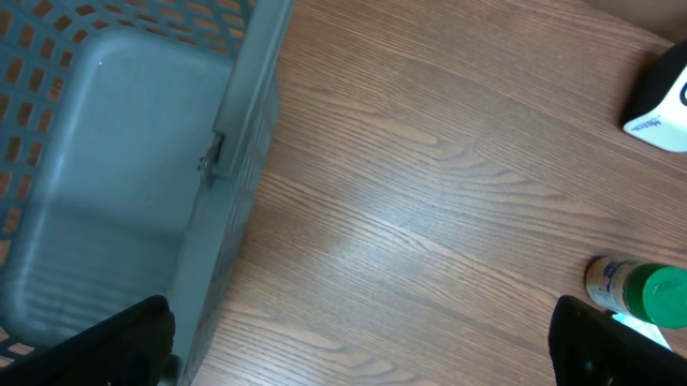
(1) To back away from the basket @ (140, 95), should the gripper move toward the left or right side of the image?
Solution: right
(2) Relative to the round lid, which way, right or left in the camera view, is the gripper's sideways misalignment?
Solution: left
